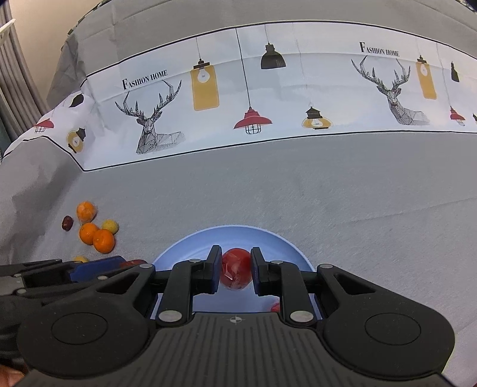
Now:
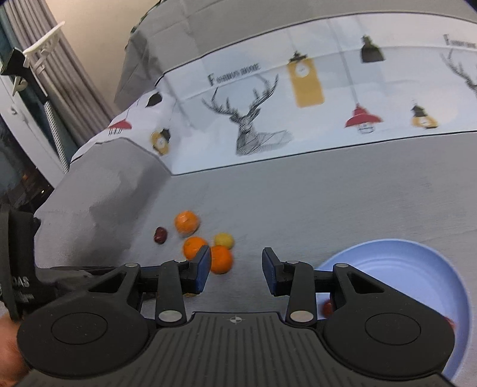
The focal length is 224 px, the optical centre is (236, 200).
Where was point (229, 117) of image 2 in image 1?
[136, 118]
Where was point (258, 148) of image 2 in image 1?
[155, 147]
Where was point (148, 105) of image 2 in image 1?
[71, 105]
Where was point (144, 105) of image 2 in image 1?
[68, 105]
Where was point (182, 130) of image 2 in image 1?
[96, 130]
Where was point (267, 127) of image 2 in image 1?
[165, 128]
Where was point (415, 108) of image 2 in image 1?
[309, 110]
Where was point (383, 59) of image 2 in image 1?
[283, 65]
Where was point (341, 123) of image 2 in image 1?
[231, 124]
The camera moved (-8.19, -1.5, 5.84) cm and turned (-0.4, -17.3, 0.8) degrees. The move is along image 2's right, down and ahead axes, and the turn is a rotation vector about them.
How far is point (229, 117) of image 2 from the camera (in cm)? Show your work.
In image 1: (136, 118)
Lens distortion: too large to triangulate
Depth by eye ≈ 50.7 cm
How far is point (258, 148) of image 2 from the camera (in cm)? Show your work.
In image 1: (155, 147)
Lens distortion: too large to triangulate
Depth by eye ≈ 44.5 cm
